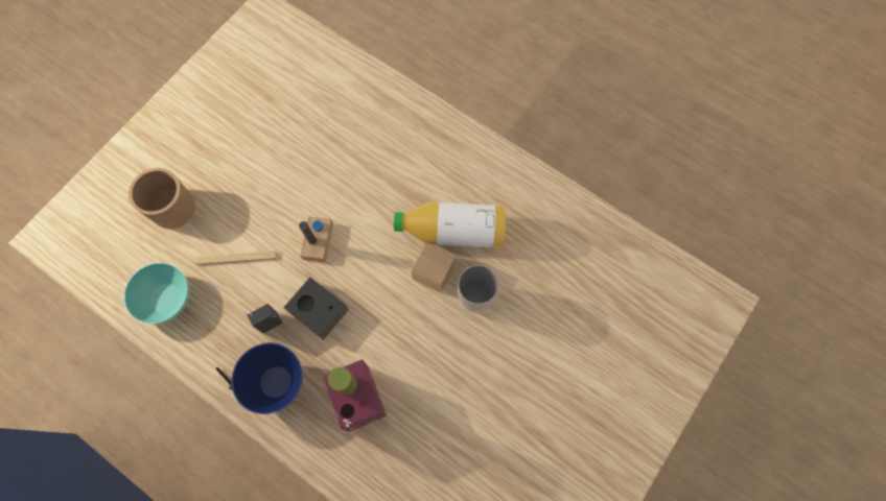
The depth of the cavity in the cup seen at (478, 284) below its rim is 3 inches.
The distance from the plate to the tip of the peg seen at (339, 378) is 2 inches.
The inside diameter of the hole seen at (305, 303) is 1 inch.
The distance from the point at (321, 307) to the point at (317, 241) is 4 inches.
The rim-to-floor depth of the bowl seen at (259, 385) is 2 inches.
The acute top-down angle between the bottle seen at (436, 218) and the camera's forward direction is 87 deg.
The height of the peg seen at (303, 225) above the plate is 3 inches.
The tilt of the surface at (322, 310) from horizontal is 0 deg.
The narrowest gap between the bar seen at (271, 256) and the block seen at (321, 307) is 3 inches.
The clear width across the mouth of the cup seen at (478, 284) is 2 inches.
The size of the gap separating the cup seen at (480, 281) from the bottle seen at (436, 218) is 2 inches.
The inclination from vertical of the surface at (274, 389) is 90 deg.
